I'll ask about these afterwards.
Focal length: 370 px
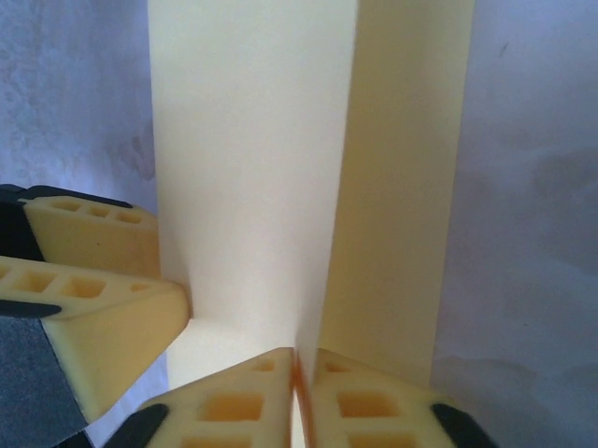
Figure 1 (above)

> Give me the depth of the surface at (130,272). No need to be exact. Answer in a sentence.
I'd estimate 15 cm.
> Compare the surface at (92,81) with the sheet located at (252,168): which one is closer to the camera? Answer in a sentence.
The nearer one is the sheet located at (252,168).
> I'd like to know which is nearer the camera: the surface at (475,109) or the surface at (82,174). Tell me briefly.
The surface at (475,109), it seems.
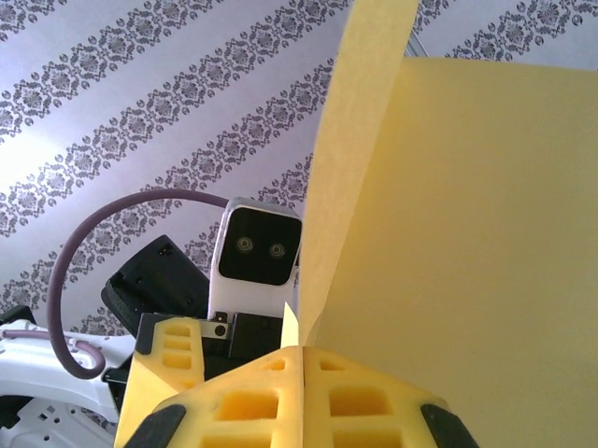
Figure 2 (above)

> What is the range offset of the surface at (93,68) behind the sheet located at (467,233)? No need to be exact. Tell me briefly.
Around 43 cm deeper.
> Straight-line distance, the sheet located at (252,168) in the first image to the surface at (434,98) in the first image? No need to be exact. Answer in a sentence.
They're about 5 cm apart.
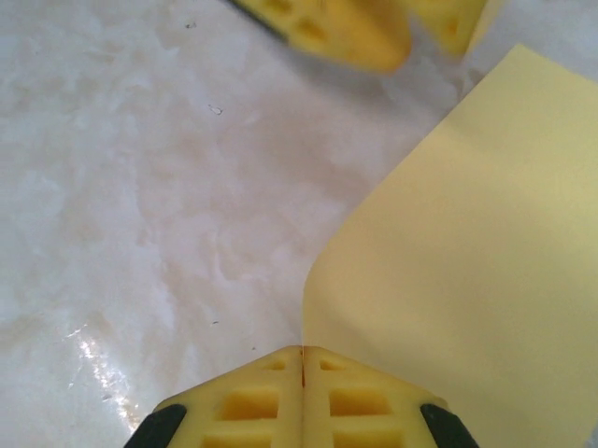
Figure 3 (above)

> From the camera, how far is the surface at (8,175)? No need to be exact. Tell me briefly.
15 cm or so.
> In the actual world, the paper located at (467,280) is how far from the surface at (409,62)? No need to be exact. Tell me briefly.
Looks like 11 cm.
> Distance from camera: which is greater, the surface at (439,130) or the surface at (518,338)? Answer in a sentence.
It's the surface at (439,130).
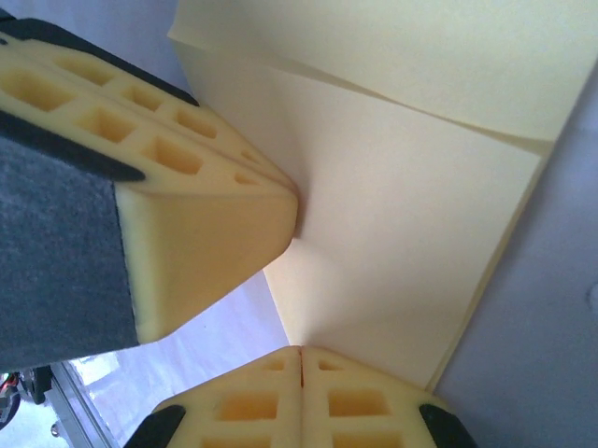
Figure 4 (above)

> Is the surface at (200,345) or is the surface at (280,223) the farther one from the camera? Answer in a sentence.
The surface at (200,345) is the farther one.
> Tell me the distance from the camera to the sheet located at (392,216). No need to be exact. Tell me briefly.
Maybe 7 cm.
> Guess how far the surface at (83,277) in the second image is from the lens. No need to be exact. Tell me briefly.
About 61 cm from the camera.
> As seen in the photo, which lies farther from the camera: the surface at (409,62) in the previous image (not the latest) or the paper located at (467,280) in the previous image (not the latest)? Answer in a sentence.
That's the surface at (409,62) in the previous image (not the latest).
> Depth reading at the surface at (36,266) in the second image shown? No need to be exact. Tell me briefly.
58 cm or so.
